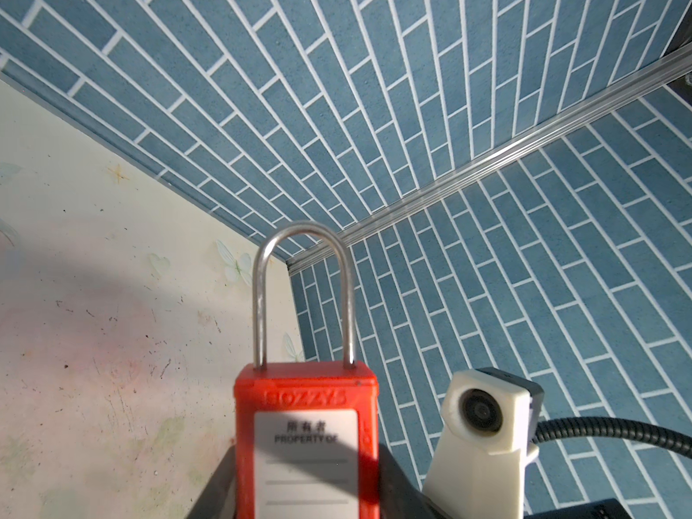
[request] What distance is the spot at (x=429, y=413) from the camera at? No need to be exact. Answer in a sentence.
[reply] It's 0.62 m away.
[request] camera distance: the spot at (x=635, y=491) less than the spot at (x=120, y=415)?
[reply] Nope
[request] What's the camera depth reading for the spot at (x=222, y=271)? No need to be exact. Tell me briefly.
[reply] Looks like 0.54 m.
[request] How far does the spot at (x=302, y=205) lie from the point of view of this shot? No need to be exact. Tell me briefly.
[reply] Roughly 0.69 m from the viewpoint.
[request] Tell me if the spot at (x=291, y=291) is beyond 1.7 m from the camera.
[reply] Nope
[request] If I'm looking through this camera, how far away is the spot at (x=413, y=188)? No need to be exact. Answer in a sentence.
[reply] It's roughly 0.77 m from the lens.
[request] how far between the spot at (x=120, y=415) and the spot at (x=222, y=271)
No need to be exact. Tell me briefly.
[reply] Roughly 0.29 m in a straight line.
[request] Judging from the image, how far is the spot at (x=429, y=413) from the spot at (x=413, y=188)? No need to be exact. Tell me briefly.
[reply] Looks like 0.48 m.
